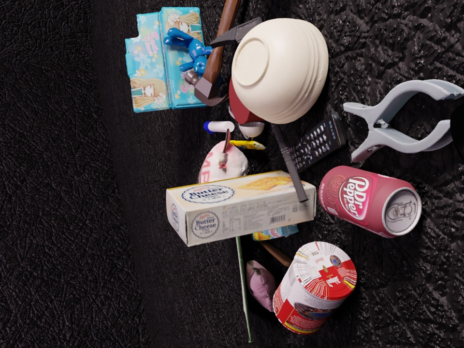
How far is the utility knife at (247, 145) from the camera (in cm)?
83.4
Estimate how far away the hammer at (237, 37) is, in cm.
69.3
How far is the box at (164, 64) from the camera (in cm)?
101.6
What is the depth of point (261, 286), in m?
0.814
